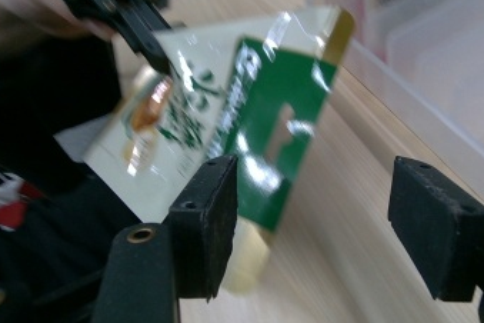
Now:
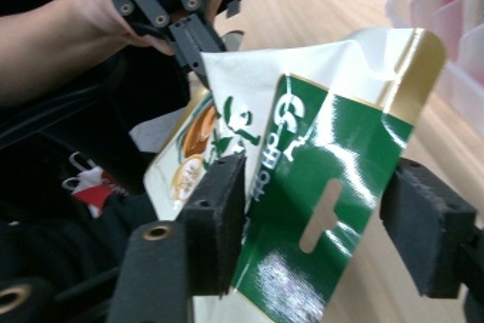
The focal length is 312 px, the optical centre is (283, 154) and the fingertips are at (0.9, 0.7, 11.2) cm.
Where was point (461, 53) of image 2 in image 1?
[366, 35]
